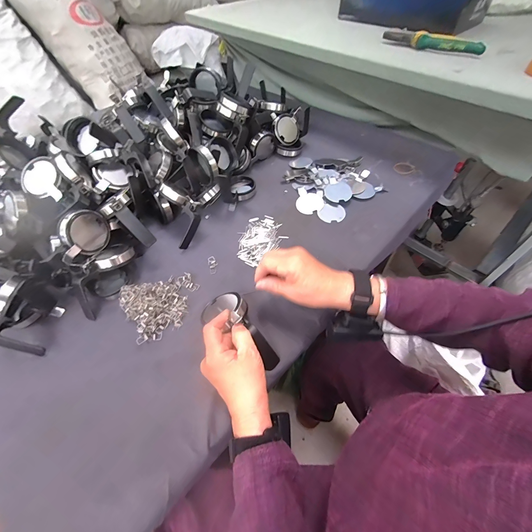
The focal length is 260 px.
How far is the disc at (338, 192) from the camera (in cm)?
56.1
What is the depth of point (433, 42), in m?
0.534
